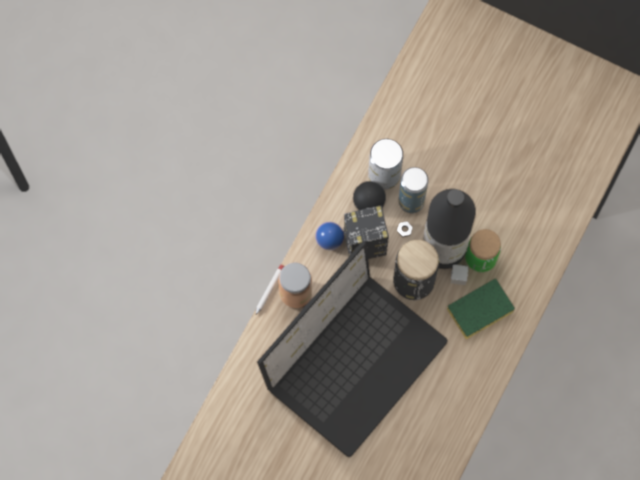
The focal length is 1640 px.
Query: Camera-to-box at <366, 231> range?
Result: 3.14 m.
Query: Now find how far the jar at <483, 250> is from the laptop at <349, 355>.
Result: 0.33 m.
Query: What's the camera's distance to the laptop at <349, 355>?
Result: 3.19 m.
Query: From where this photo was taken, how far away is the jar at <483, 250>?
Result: 3.16 m.
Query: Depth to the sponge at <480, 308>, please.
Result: 3.20 m.
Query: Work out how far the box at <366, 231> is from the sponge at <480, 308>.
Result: 0.28 m.
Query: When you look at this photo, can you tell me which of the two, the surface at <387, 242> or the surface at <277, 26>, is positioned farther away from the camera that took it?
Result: The surface at <277, 26>.
